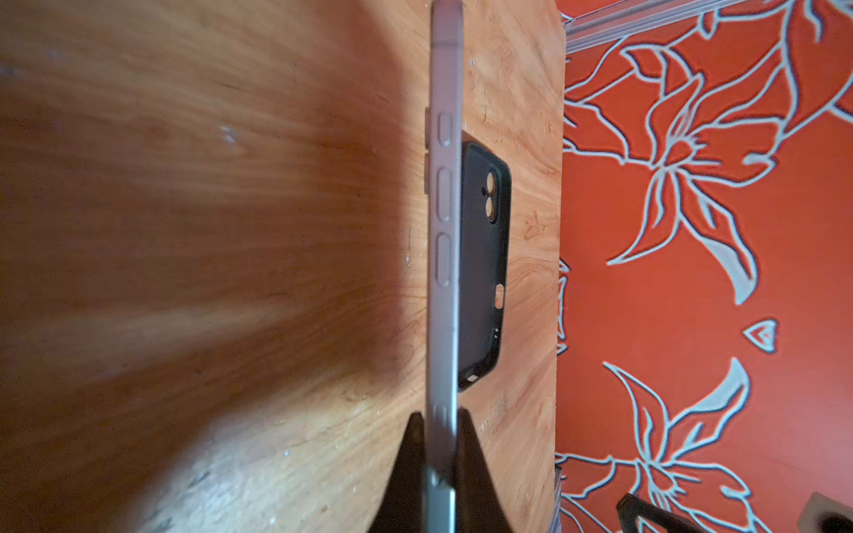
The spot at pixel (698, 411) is 0.187 m above the tabletop.
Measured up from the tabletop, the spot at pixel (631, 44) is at 0.083 m.
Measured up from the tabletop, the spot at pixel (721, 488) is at 0.218 m.
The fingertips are 0.045 m off the tabletop.
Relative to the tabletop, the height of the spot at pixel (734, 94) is 0.206 m.
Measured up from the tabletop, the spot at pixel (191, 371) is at 0.000 m.
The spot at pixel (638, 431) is 0.114 m above the tabletop.
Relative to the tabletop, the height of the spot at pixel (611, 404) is 0.074 m.
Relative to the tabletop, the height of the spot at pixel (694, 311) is 0.176 m.
